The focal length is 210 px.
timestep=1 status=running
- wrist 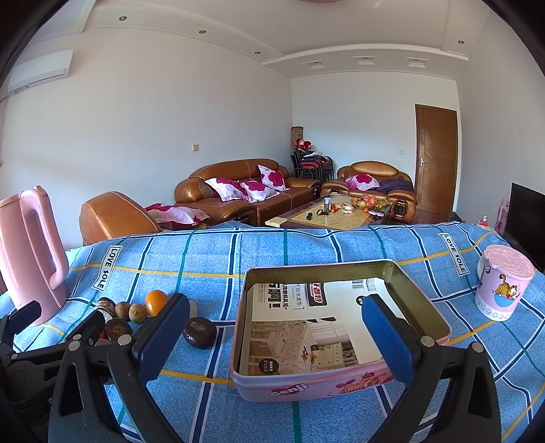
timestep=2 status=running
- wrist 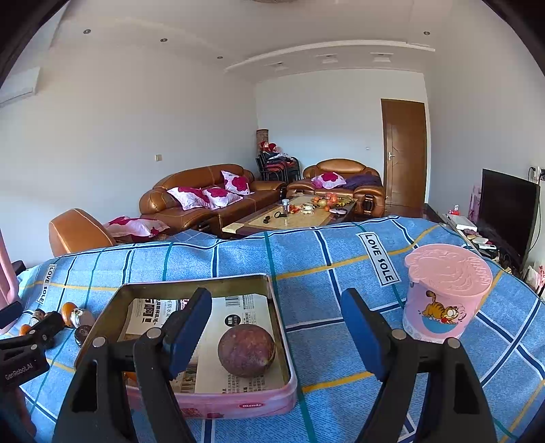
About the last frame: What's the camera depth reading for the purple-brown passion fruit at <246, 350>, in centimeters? 15 cm
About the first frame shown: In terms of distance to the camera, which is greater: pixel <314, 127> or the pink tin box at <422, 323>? pixel <314, 127>
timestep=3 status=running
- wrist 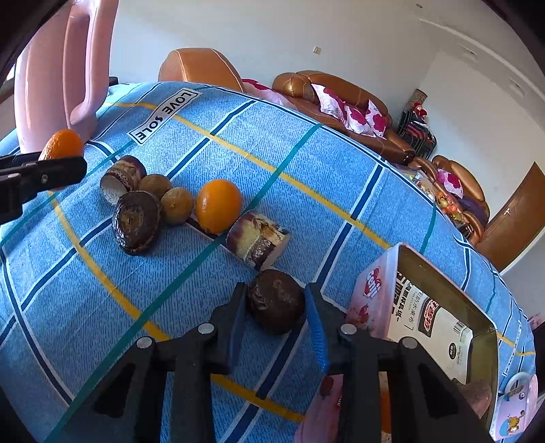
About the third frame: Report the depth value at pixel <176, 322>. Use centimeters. 10 cm
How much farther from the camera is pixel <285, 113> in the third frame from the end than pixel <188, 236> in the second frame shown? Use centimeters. 247 cm
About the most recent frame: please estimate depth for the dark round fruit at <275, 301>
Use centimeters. 11 cm
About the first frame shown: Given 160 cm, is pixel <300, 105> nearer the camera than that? no
